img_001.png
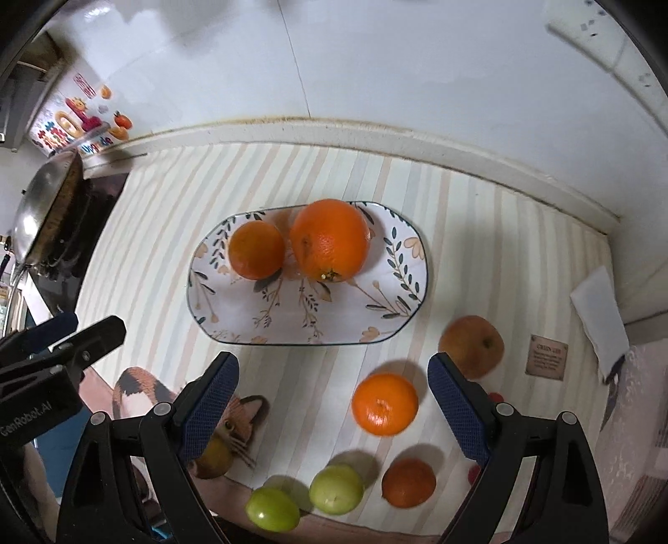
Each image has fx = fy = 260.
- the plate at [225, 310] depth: 28.7 cm
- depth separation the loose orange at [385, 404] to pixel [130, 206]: 18.5 cm
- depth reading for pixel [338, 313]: 27.1 cm
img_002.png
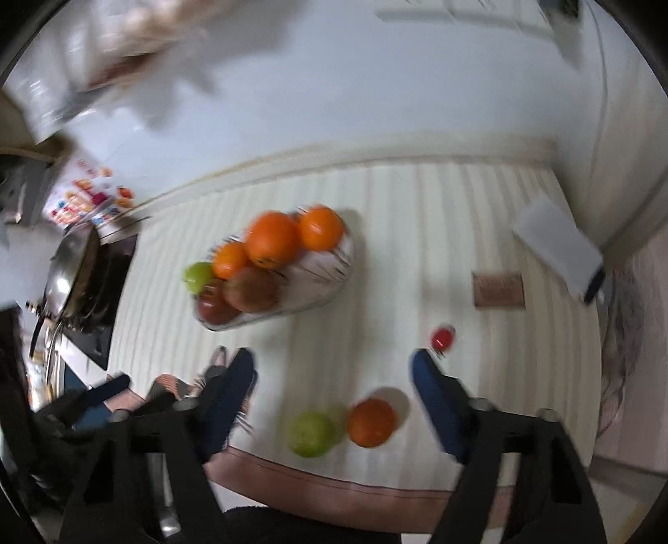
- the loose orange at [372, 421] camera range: 22.8 cm
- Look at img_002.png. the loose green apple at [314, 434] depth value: 23.7 cm
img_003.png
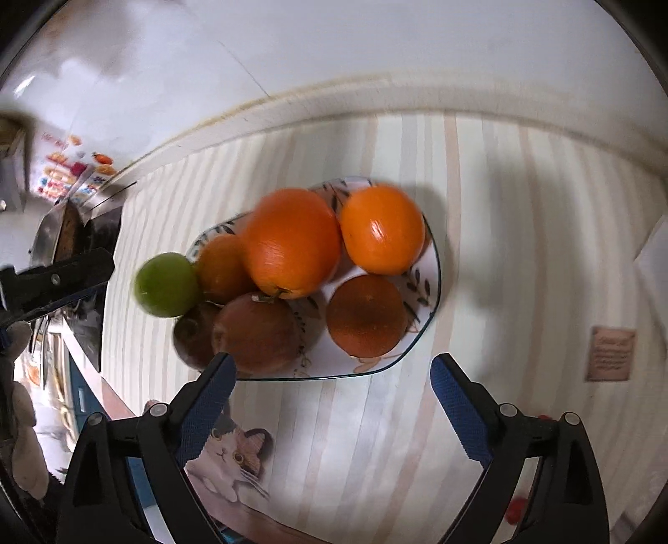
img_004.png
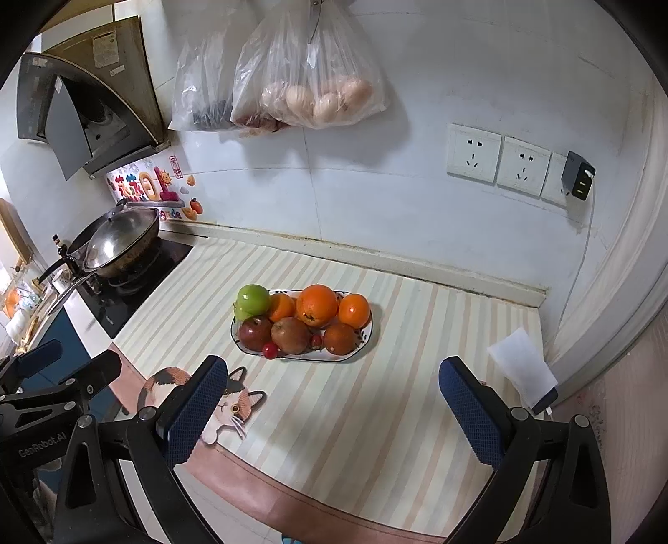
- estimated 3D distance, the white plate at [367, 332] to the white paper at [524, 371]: 31.2 cm
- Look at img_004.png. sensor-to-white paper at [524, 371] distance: 35.7 cm
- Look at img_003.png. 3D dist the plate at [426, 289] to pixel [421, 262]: 2.0 cm
